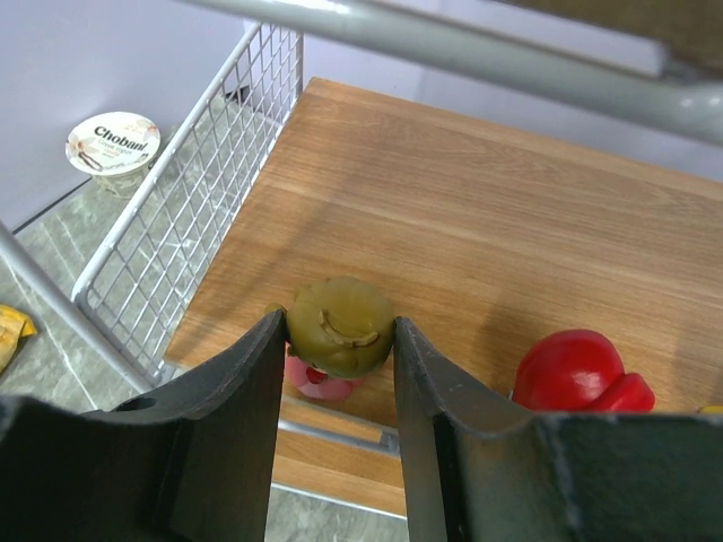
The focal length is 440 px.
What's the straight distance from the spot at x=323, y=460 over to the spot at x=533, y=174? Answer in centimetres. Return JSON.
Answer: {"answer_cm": 28.4}
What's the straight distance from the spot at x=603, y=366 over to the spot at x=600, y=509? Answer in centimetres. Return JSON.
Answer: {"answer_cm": 12.2}
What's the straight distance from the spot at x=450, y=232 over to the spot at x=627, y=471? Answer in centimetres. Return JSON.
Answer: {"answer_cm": 19.2}
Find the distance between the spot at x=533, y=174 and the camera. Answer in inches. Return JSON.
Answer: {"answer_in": 9.6}
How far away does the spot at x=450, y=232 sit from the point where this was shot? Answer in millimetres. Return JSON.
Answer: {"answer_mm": 218}
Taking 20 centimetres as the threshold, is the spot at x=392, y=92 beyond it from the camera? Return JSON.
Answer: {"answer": true}
